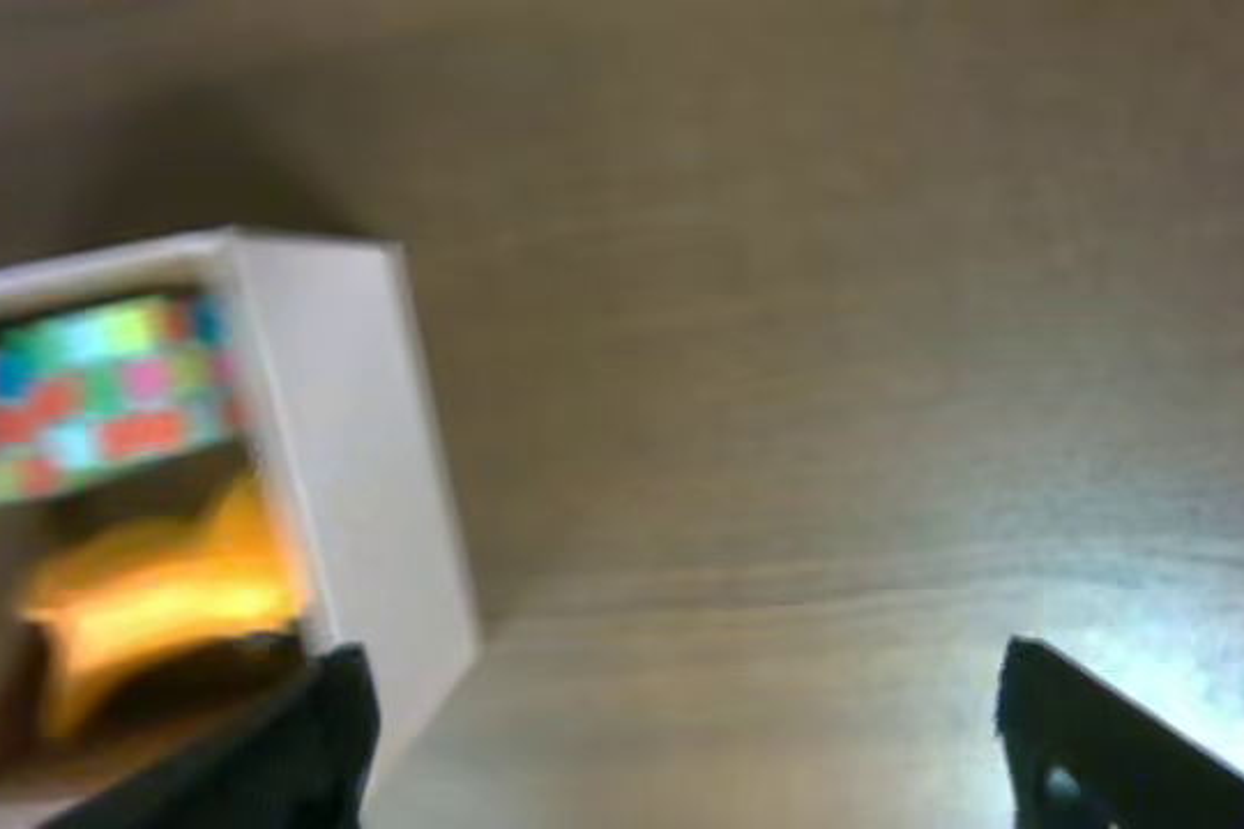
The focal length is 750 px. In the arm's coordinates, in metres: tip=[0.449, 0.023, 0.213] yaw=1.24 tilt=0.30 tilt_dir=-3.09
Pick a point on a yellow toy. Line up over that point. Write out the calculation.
Yellow toy: at (164, 588)
Where the gripper would land: (731, 415)
Gap right in the image ≈ -0.217 m
Gap up in the image ≈ -0.064 m
Image right, in the arm's axes = (cos(yaw), sin(yaw)) = (cos(1.24), sin(1.24)) = (0.325, 0.946)
Image up, in the arm's axes = (-sin(yaw), cos(yaw)) = (-0.946, 0.325)
Move = gap right * image right + gap up * image up = -0.217 * (0.325, 0.946) + (-0.064) * (-0.946, 0.325) = (-0.010, -0.226) m
Goal = tip + move = (0.449, 0.023) + (-0.010, -0.226) = (0.439, -0.203) m
Distance to move = sqrt((-0.010)^2 + (-0.226)^2) = 0.226 m
Lined up before the move (within 0.02 m)? 0.226 >= 0.02, so no
